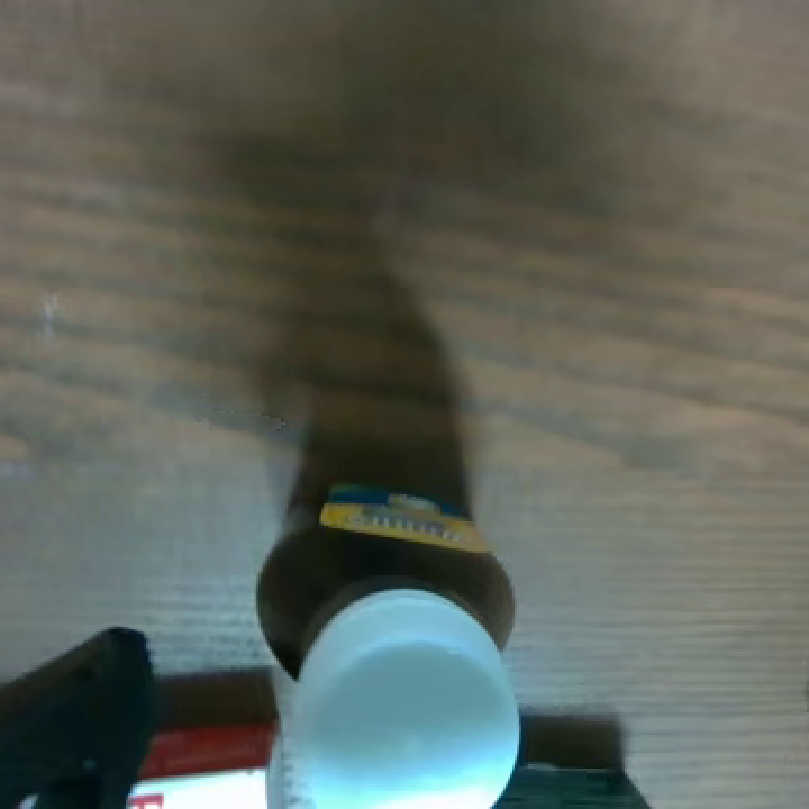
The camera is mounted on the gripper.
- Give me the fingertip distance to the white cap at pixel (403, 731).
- About 1.1 centimeters.
